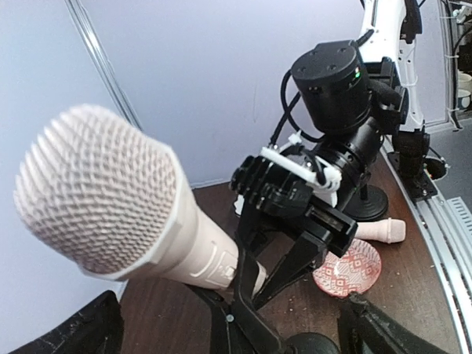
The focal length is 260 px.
**Along the gripper's forward direction, how far do the fingertips have left to the patterned pink dish at (354, 271)? Round it. Write numbers in words.**
Twenty-five centimetres

**Should the jaws be shifted right to match up with the microphone at (103, 193)? Write 1 for yes and 0 for no.**
0

**What's the depth to the microphone at (103, 193)? Round it. Write numbers in words.**
Six centimetres

**Left/right offset of the patterned pink dish at (354, 271) with respect to the end effector? Round it. Write numbers in words.**
Right by twenty-two centimetres

